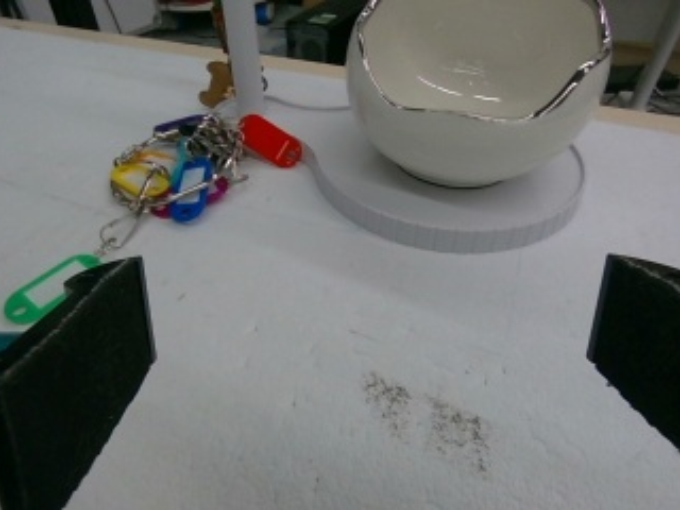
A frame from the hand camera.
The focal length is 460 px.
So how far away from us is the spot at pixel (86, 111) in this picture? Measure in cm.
about 37.0 cm
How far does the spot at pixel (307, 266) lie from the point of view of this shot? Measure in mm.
about 238 mm
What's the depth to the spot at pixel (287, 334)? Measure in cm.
about 20.6 cm
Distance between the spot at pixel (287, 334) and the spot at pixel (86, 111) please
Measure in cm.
about 29.2 cm
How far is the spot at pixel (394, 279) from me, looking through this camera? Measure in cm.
about 23.2 cm
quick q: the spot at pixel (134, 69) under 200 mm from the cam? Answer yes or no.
no
